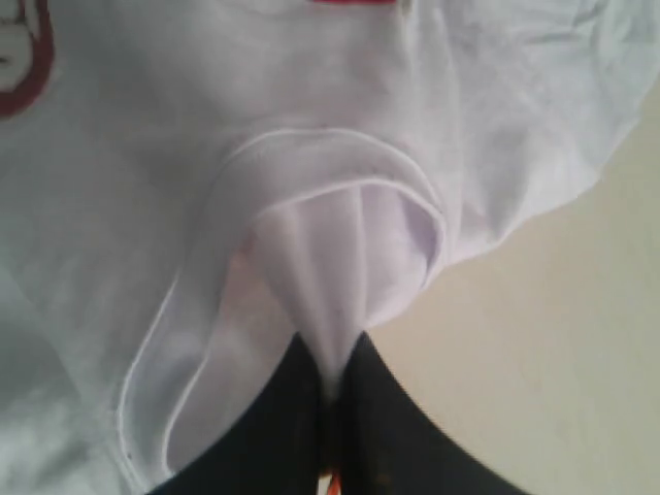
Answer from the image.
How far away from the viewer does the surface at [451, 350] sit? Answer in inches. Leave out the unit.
10.3

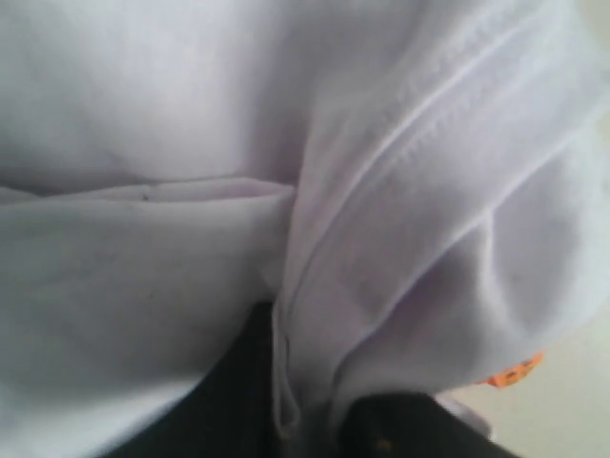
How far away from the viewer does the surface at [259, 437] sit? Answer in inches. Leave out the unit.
2.7

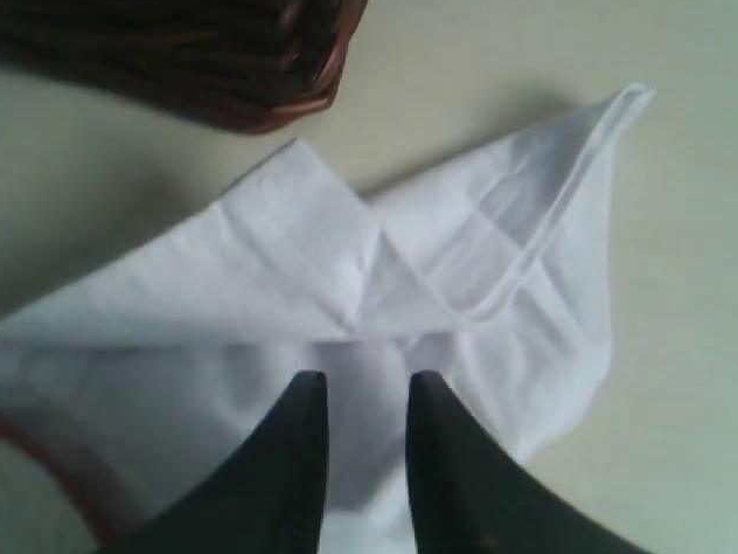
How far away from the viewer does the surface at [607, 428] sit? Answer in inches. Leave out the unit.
7.2

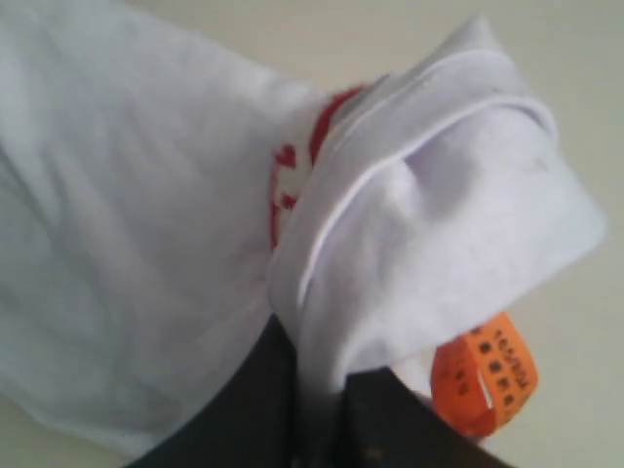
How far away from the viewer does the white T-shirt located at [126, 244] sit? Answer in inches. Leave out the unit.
10.5

